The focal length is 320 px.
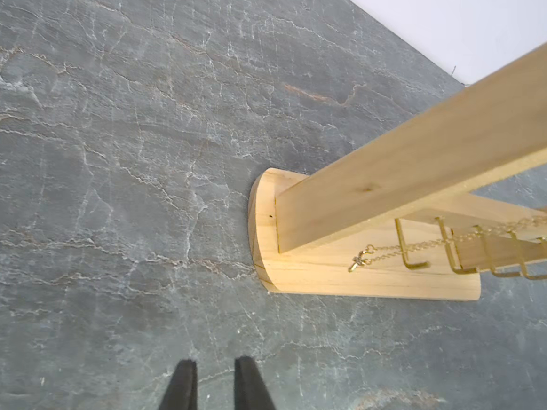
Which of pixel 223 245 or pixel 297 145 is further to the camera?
pixel 297 145

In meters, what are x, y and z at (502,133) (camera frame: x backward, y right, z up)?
(-0.132, 0.080, 0.024)

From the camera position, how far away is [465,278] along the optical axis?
34.5 centimetres

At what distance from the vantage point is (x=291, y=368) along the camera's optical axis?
0.224 meters

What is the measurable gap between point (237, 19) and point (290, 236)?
0.210 meters

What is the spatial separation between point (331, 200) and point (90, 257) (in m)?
0.145

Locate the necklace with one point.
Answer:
(385, 255)

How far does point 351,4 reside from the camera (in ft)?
1.409

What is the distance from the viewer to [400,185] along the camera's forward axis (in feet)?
0.538

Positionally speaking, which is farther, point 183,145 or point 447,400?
point 447,400

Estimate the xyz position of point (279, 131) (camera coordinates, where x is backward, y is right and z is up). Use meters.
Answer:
(-0.288, 0.003, 0.061)

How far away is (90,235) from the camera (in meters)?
0.172

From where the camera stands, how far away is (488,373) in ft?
1.116

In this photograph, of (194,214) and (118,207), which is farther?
(194,214)

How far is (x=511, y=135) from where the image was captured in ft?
0.427

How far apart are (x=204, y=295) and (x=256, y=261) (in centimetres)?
4.4

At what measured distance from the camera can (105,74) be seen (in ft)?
0.681
